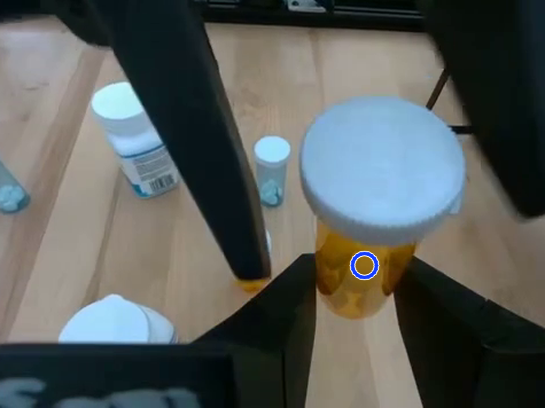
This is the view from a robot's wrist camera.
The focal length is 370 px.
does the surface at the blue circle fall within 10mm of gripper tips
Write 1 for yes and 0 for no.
0
